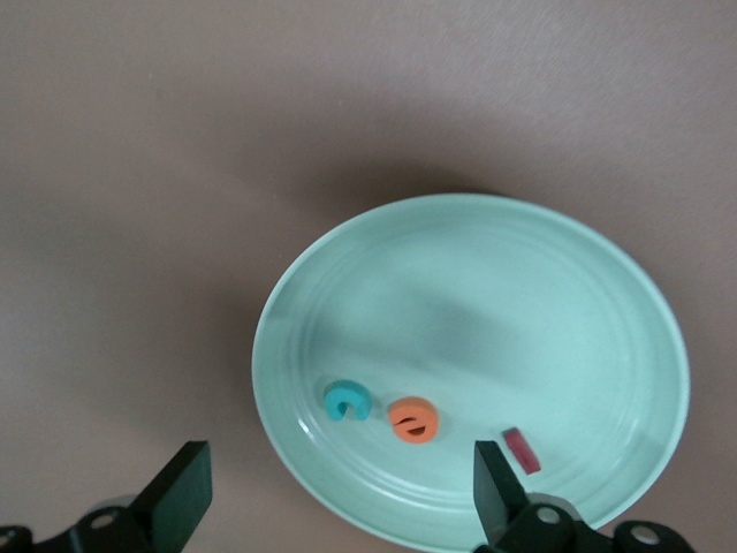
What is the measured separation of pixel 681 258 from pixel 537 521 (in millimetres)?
149

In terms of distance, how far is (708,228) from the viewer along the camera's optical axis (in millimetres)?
187

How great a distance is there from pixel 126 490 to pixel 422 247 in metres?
0.276

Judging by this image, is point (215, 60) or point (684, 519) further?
point (684, 519)

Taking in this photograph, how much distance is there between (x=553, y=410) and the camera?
0.226 meters

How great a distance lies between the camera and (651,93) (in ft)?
0.568

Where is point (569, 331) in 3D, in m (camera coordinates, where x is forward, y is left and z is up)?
(0.209, -0.093, -0.023)

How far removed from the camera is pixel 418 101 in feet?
0.618

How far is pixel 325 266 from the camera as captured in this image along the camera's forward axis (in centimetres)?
20.7

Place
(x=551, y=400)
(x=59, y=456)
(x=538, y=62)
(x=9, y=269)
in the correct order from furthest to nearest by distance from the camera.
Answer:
(x=59, y=456) → (x=9, y=269) → (x=551, y=400) → (x=538, y=62)

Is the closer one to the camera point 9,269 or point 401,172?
point 401,172

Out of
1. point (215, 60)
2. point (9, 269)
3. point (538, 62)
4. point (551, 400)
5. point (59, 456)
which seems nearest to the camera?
point (538, 62)

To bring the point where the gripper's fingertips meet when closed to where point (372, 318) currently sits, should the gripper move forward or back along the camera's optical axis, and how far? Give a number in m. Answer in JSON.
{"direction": "forward", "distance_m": 0.060}

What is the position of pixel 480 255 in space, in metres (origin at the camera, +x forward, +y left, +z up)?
(0.202, -0.049, 0.012)

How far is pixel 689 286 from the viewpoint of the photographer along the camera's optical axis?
0.647 feet

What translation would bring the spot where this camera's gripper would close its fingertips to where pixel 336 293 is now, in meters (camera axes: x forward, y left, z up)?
(0.055, 0.007, 0.057)

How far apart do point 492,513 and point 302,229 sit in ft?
0.481

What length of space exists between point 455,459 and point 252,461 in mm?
127

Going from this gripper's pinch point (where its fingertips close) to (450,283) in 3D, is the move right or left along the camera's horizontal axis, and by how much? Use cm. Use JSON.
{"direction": "right", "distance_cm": 4.7}

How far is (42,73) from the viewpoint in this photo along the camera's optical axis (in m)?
0.211

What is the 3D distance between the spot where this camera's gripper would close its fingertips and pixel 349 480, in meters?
0.100

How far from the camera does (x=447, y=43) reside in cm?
17.9

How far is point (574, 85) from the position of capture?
0.177 meters

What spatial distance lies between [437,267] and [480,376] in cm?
6.3

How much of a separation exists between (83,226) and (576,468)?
11.46 inches

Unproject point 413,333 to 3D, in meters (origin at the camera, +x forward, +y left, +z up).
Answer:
(0.224, -0.021, -0.026)

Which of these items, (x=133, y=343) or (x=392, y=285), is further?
(x=133, y=343)
